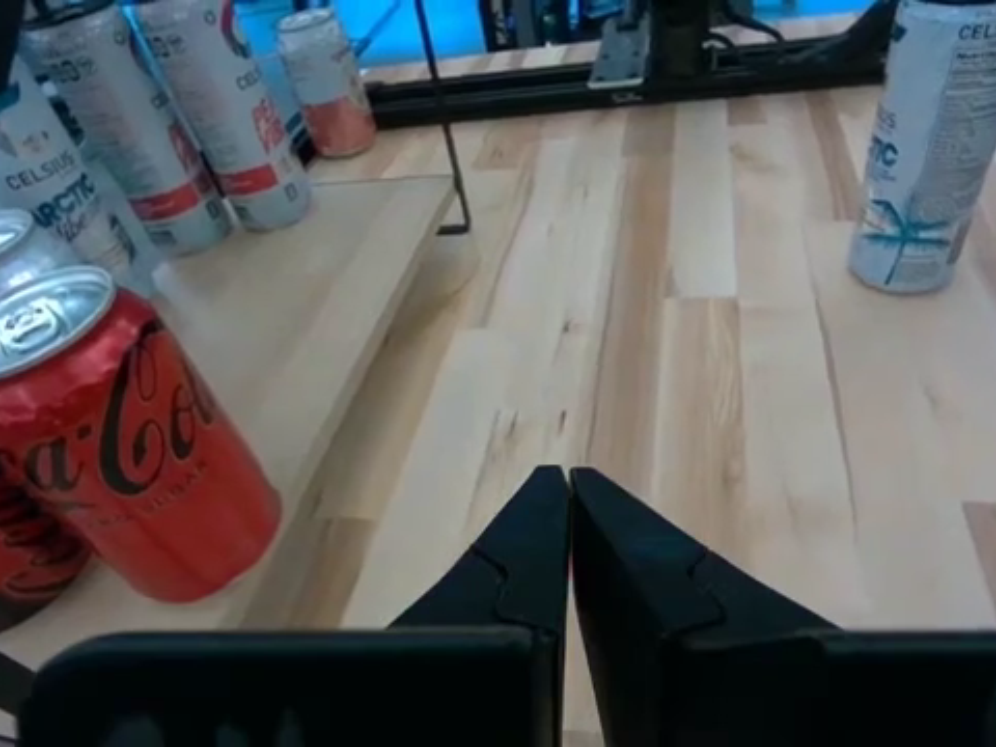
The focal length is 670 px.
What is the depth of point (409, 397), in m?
0.403
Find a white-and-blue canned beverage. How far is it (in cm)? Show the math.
Location: (959, 50)
Edges: (875, 118), (992, 154)
Apparent span = √((992 − 875)² + (154 − 118)²) = 122 px
True span ≈ 5.8 cm
Distance from the camera = focal length × true span ÷ apparent span = 670 × 5.8 ÷ 122 = 31.9 cm
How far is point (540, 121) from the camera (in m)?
0.662
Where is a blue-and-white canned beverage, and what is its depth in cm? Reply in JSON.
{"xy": [1, 133], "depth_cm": 34.0}
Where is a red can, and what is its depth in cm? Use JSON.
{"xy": [77, 395], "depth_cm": 19.2}
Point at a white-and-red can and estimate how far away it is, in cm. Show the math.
Location: (231, 117)
Edges: (192, 123), (264, 87)
Apparent span = √((264 − 192)² + (123 − 87)²) = 80 px
True span ≈ 5.2 cm
Distance from the camera = focal length × true span ÷ apparent span = 670 × 5.2 ÷ 80 = 43.5 cm
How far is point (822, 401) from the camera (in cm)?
34.5
